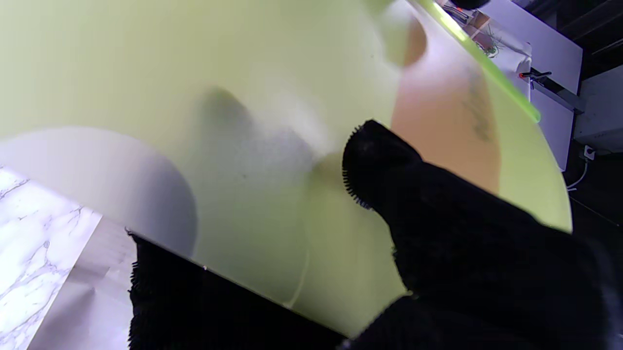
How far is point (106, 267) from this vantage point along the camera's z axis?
515mm

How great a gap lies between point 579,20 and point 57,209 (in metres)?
3.43

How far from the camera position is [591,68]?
2127mm

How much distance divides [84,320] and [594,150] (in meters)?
3.08

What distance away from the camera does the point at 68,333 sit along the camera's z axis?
432mm

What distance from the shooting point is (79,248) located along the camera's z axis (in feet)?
1.30

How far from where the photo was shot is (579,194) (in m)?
2.08

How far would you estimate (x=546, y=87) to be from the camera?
6.309ft

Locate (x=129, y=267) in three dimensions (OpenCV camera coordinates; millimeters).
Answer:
(-359, 182, 540)

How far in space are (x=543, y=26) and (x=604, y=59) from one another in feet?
1.82

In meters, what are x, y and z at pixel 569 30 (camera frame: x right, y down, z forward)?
(2.252, -1.260, 2.211)

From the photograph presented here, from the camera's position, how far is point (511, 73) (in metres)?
1.09

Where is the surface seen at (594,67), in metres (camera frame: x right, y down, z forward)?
(2.344, -0.901, 2.104)

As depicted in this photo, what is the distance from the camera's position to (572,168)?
197.8 centimetres

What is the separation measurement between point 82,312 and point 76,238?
0.564ft

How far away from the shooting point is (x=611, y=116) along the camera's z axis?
1.82m

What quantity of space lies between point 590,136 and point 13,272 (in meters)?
2.96

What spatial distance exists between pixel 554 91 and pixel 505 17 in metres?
0.66
